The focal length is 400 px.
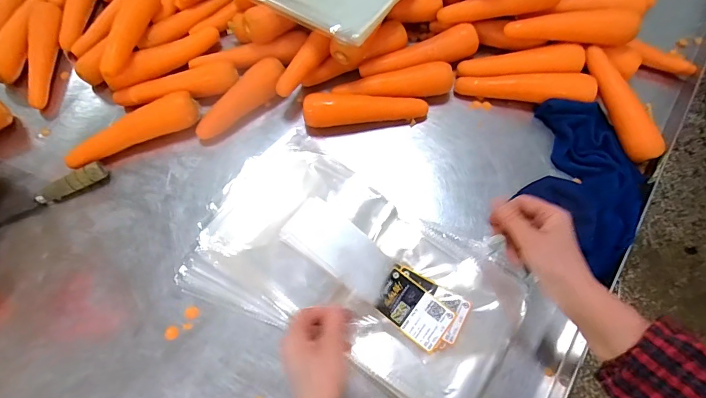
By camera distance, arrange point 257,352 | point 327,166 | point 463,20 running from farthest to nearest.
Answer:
point 463,20 > point 327,166 > point 257,352

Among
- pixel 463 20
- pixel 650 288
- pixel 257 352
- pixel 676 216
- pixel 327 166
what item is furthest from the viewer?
pixel 676 216

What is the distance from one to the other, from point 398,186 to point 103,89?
50.7 cm

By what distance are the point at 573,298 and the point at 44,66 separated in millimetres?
810

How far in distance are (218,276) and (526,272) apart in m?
0.381

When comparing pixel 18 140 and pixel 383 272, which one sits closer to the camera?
pixel 383 272

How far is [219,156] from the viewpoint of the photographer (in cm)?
60.4

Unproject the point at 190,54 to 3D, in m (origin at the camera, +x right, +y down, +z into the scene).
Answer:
(-0.263, -0.233, 0.641)

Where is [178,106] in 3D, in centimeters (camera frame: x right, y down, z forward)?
(-25.7, -13.6, 58.4)

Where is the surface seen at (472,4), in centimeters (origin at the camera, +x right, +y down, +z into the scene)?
(18.5, -30.1, 61.3)

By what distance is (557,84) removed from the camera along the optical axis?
61.0 centimetres

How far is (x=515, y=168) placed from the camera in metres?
0.589

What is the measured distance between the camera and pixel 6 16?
659 millimetres

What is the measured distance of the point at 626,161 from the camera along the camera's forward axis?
0.569 metres

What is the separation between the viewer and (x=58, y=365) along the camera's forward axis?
1.622 ft

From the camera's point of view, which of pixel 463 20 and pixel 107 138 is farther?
pixel 463 20

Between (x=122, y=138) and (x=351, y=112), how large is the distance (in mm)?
340

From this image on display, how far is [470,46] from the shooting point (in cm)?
63.0

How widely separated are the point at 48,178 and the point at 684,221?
6.889 ft

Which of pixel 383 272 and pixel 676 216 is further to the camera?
pixel 676 216

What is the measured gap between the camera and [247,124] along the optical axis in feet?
2.044

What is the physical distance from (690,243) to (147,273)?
76.96 inches

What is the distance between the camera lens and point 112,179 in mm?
593
